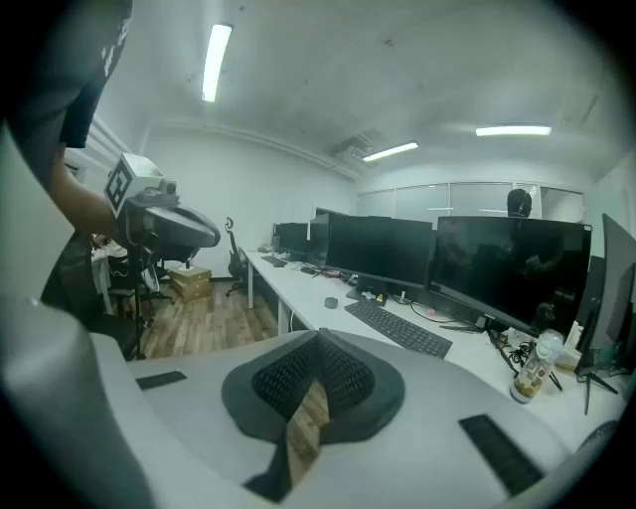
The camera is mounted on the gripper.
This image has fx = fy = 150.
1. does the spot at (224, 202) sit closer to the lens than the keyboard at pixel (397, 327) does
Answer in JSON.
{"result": false}
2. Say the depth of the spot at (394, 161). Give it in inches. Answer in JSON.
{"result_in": 122.1}
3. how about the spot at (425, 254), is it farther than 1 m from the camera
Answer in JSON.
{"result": false}
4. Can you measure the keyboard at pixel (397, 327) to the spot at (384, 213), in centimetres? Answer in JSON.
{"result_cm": 342.5}
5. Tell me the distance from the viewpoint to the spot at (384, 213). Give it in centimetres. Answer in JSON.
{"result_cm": 338.4}
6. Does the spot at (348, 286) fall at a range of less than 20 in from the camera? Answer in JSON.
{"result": false}
